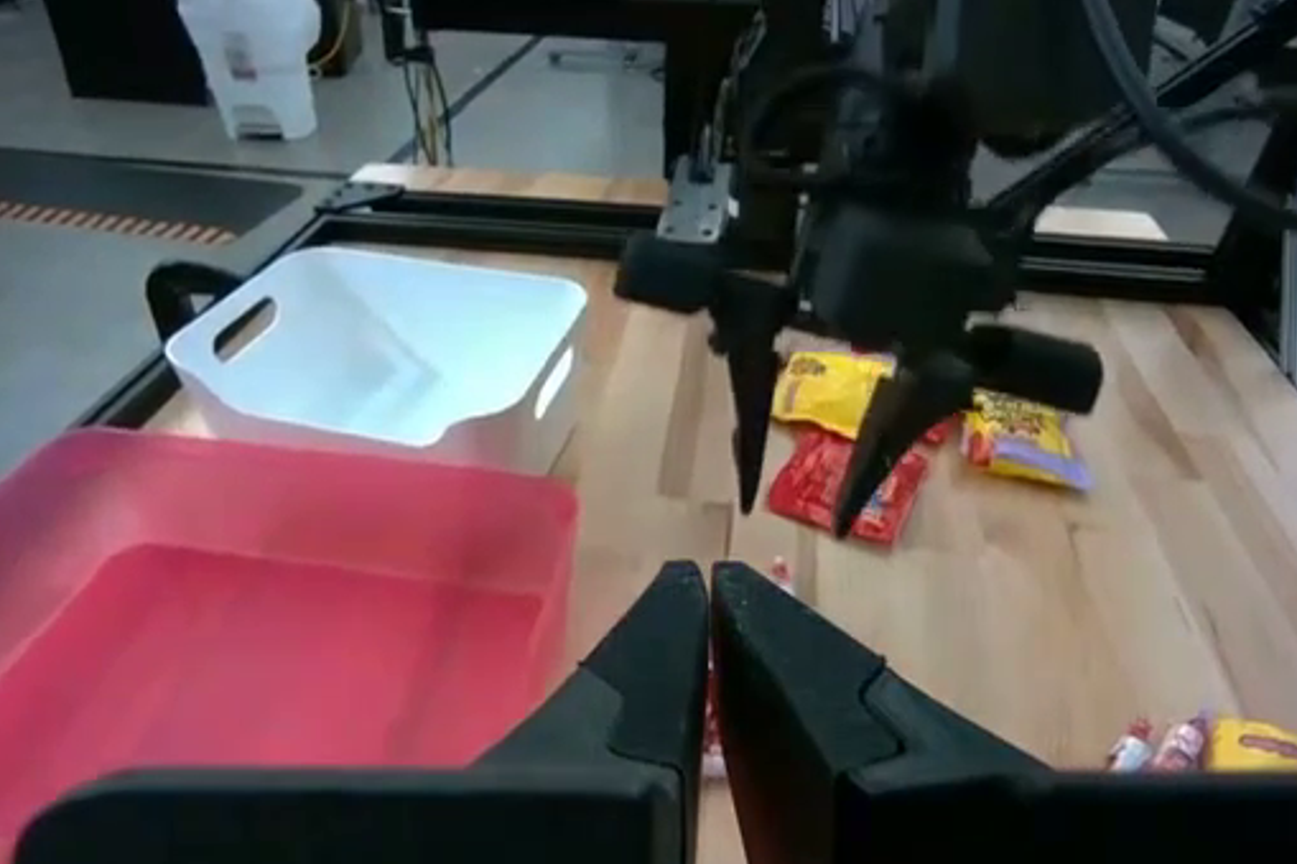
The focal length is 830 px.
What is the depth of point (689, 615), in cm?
8.7
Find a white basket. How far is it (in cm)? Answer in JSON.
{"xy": [408, 358], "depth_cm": 53.3}
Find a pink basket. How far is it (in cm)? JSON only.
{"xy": [200, 600], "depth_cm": 39.3}
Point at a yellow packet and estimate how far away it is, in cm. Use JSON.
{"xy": [1252, 748], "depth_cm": 32.0}
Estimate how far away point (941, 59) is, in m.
0.226
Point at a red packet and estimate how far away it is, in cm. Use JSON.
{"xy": [806, 485], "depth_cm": 45.7}
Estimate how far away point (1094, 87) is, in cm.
22.2
